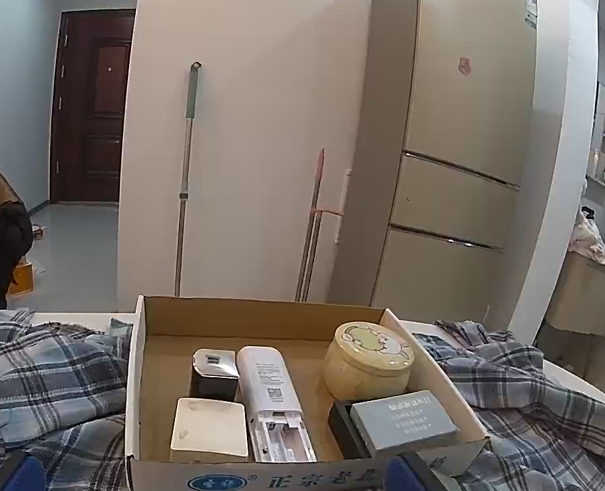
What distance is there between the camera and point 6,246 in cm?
109.7

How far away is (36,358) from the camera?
0.245 metres

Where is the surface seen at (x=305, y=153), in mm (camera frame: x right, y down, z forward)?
(24, -387, 1695)

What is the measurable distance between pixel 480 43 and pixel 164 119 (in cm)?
122.6

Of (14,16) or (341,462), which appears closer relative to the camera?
(341,462)

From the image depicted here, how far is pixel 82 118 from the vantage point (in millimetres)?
3653

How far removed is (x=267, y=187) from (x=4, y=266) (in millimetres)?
1065

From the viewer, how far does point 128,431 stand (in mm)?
181

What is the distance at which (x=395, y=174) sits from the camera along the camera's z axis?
4.440ft

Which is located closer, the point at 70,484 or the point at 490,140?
the point at 70,484

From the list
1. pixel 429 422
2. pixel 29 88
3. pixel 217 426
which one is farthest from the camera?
pixel 29 88

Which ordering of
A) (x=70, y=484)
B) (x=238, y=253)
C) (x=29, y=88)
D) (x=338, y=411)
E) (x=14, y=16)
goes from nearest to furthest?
(x=70, y=484) < (x=338, y=411) < (x=238, y=253) < (x=14, y=16) < (x=29, y=88)

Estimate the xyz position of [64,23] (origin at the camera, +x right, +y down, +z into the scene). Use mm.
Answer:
(-2251, -2511, 3329)

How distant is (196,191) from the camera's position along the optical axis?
1.627 metres

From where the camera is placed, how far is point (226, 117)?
1584mm

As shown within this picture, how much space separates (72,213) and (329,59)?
9.871ft

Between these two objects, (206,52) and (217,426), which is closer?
(217,426)

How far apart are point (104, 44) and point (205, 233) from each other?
3154 millimetres

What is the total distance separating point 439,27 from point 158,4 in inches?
41.25

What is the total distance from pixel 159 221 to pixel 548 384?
1.551 metres

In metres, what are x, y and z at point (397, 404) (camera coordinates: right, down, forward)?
(0.070, 0.107, 0.267)

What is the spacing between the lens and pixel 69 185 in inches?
149.14

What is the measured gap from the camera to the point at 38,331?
27.9cm
